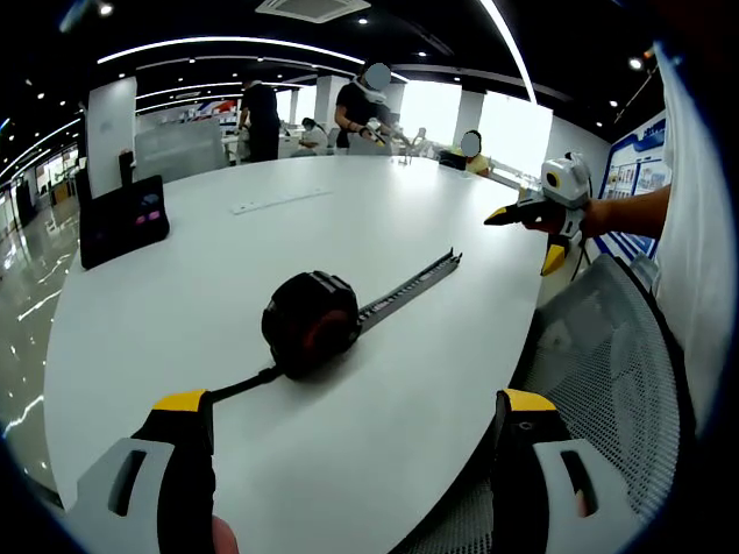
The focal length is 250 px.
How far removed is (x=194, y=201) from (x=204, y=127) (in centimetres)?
61.1

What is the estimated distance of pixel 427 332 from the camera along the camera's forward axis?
0.283 meters

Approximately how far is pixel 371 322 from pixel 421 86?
6.384 metres

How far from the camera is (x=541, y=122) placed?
333.4 cm

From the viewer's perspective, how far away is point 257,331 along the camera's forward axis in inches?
9.67

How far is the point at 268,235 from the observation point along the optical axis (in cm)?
42.0

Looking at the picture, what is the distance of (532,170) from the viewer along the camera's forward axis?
12.948 feet

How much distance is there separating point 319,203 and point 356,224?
14.7cm

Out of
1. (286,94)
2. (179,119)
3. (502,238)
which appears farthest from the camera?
(286,94)

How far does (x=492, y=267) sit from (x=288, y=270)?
37.5 centimetres

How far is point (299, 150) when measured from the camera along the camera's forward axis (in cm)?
298.9

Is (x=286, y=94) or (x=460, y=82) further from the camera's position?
(x=286, y=94)

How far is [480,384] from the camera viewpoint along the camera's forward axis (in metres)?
0.226

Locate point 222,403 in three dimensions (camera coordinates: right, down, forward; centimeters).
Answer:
(-12.8, 11.1, 16.8)

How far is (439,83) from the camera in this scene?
4.263m

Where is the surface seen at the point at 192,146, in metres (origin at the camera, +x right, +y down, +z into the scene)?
(-0.787, -0.593, 0.778)

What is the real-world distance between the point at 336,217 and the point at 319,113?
20.539 ft

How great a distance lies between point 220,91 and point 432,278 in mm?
7258

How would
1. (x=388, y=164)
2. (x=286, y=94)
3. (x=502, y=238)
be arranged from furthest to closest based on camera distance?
(x=286, y=94)
(x=388, y=164)
(x=502, y=238)

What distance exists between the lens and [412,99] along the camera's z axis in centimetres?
482.4

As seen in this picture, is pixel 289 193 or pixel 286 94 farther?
pixel 286 94

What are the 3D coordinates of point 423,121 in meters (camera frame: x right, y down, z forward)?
(1.301, -3.706, 4.961)

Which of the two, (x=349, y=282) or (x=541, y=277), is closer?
(x=349, y=282)
